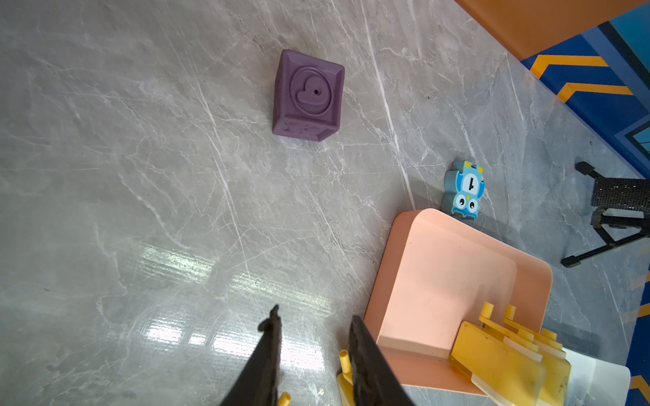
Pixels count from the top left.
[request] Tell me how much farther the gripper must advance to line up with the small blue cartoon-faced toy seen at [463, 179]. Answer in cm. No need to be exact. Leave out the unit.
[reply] 22
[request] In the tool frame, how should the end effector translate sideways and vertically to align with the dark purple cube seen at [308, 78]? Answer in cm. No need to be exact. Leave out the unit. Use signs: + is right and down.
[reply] (-1, -9)
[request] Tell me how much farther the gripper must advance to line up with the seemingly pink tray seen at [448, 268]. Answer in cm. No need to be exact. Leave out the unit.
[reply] 18
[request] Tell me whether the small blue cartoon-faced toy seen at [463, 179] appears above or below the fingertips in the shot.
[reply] above
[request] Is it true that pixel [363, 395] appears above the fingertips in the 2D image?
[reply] no
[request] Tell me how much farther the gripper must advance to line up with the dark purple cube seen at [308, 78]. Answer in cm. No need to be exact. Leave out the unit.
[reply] 16
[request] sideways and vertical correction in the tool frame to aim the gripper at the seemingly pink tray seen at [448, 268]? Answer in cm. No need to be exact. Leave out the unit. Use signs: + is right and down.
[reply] (18, 14)
